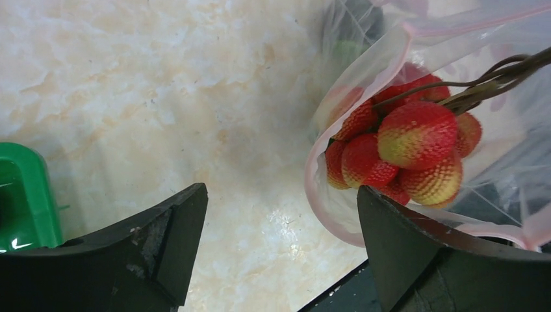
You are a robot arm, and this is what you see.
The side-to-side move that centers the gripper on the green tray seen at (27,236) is eight inches left.
